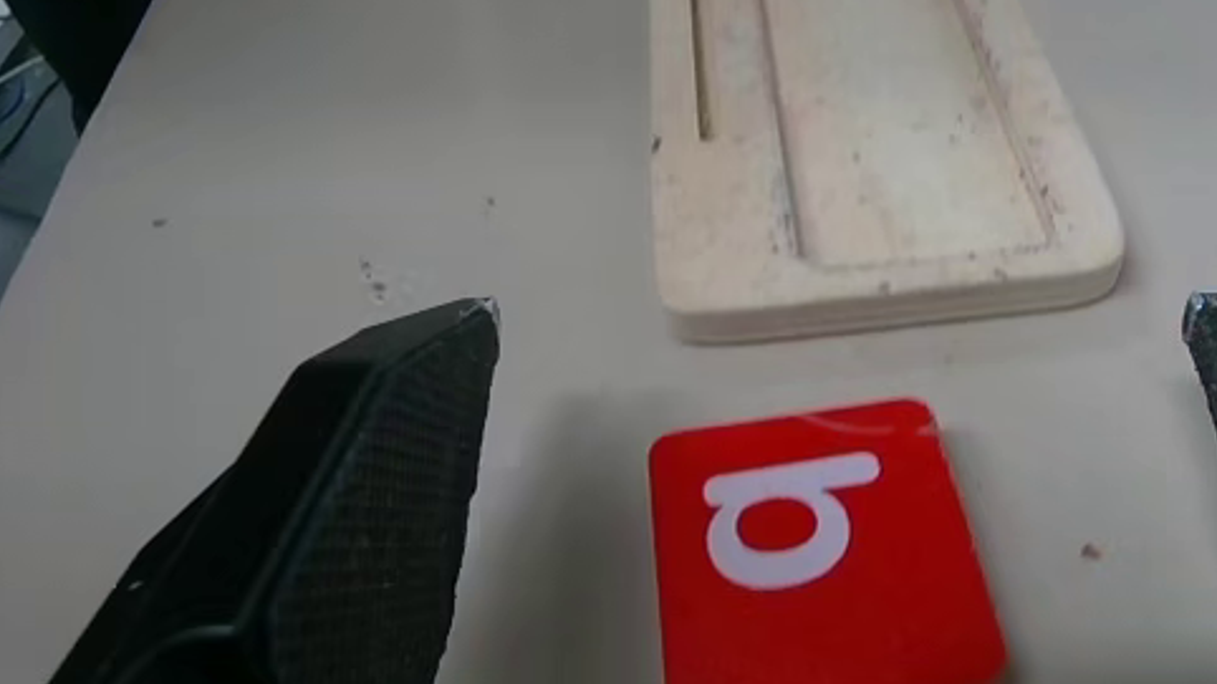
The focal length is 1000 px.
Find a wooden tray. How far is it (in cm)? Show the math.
Pixel: (872, 160)
Endpoints: (652, 58), (1030, 31)
Apparent size = sqrt((1030 - 652)^2 + (58 - 31)^2) = 379 px
True size: about 5.9 cm
Depth = focal length * true size / apparent size = 1000 * 5.9 / 379 = 15.6 cm
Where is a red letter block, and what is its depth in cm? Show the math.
Pixel: (826, 604)
Endpoints: (661, 599), (972, 547)
Apparent size = sqrt((972 - 661)^2 + (599 - 547)^2) = 315 px
True size: about 3.0 cm
Depth = focal length * true size / apparent size = 1000 * 3.0 / 315 = 9.5 cm
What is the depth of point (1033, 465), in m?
0.109
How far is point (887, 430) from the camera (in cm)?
10.6
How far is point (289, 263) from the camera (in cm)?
13.9
